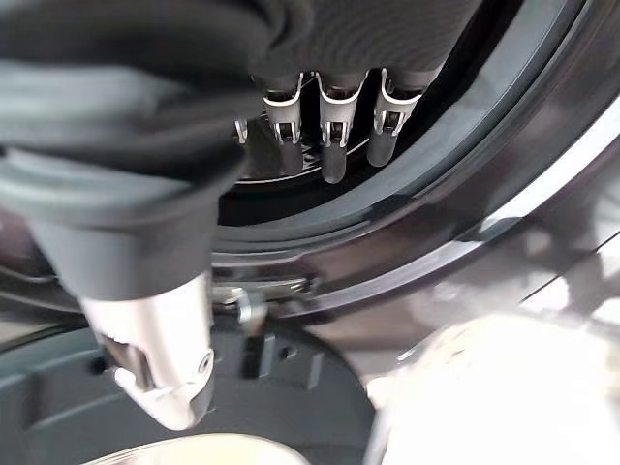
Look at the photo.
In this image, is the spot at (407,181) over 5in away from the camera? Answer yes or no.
yes

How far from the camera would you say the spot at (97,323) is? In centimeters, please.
7.2

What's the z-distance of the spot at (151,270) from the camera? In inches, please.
2.6

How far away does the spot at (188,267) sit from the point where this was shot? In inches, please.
2.8

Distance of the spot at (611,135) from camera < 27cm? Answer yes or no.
yes

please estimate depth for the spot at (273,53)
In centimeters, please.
6.6

